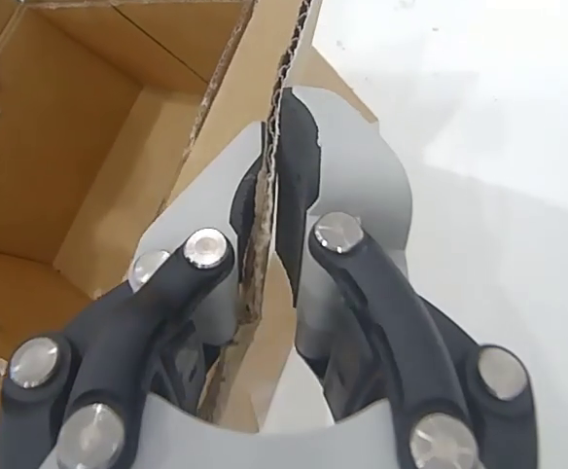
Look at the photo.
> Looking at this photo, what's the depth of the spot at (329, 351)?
I'd estimate 98 millimeters.
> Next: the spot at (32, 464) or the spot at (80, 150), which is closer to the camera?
The closer one is the spot at (32, 464).
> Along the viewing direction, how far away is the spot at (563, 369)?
I'd estimate 260 millimeters.
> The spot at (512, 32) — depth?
Roughly 307 millimeters.
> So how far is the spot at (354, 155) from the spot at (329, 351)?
Straight line: 40 millimeters.
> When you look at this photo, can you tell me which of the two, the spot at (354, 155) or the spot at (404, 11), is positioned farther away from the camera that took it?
The spot at (404, 11) lies farther out.
